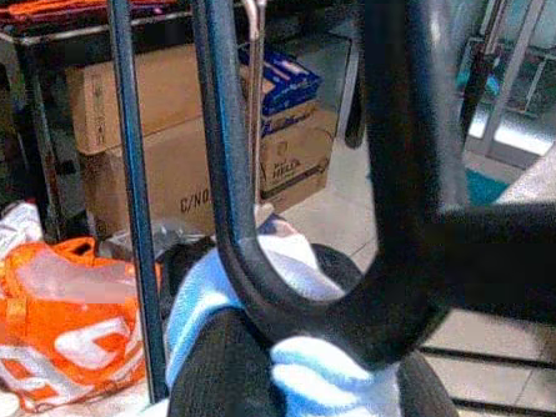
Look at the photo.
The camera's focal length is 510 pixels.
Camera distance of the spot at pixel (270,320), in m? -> 0.067 m.
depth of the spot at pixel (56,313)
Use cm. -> I'd say 88.7 cm.
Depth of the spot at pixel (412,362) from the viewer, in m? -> Somewhere near 0.071 m.
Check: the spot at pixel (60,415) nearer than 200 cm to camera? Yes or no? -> yes
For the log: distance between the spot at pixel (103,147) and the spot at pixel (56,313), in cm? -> They're about 42.7 cm apart.
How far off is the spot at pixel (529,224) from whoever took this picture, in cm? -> Around 4.8 cm.
